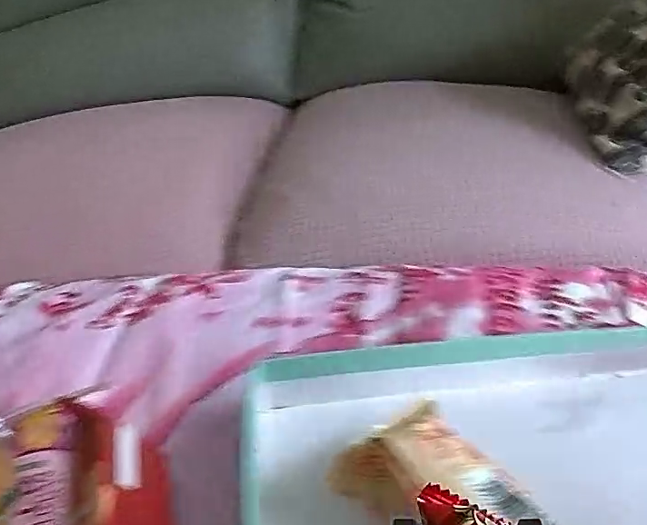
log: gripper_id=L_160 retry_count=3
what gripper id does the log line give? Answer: the gripper id is L_160.
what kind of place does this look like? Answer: it looks like a living room, with a sofa behind a covered table.
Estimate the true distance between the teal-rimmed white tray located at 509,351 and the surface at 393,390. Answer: 6.2 cm
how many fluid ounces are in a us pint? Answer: there are 16 us fluid ounces in a us pint.
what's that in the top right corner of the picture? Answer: it's something soft-looking with a dark and light mottled pattern, maybe a cushion.
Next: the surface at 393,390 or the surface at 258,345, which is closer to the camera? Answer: The surface at 393,390
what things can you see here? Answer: a sofa, a pink patterned cloth, a teal-rimmed white tray, some packets
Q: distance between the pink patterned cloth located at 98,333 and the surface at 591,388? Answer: 29.6 cm
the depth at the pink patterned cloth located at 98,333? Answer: 33.5 cm
